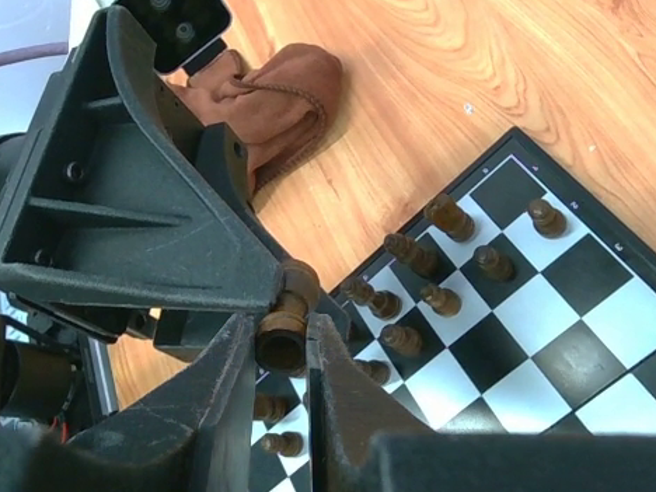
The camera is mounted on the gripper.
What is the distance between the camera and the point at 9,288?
Approx. 169 mm
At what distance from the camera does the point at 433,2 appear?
Approx. 433 mm
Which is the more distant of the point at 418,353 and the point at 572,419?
The point at 418,353
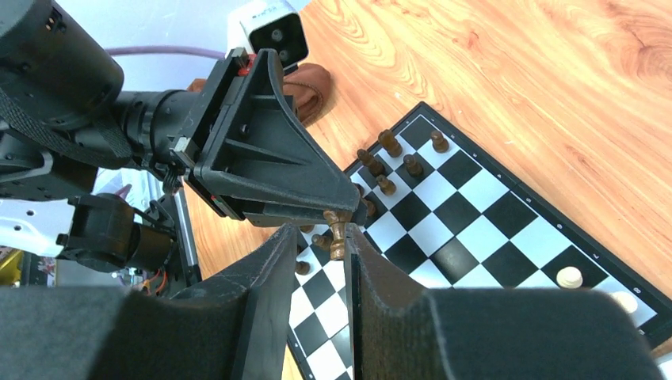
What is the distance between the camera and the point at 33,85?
Approx. 175 mm
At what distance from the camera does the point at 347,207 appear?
Approx. 175 mm
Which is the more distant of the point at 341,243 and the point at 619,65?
The point at 619,65
